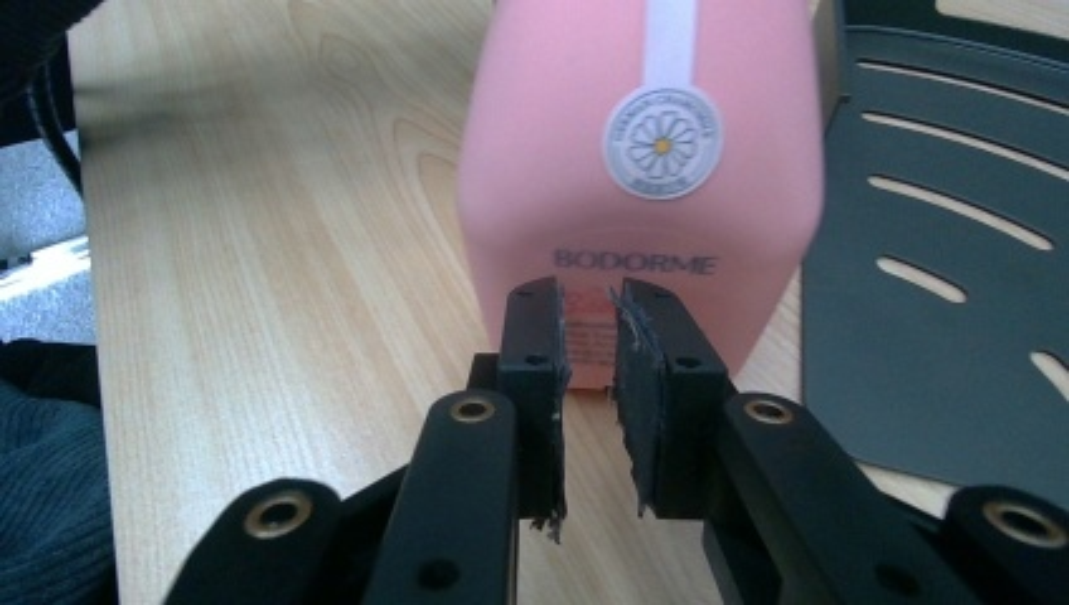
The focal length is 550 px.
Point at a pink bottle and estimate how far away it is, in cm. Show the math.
Location: (644, 155)
Endpoints: (460, 194), (820, 194)
Apparent span = 820 - 460 = 360 px
Real span ≈ 5.5 cm
Distance = focal length · real span / apparent span = 550 · 5.5 / 360 = 8.4 cm
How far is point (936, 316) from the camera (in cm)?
15.9
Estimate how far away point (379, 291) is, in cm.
17.9
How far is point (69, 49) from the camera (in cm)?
29.9
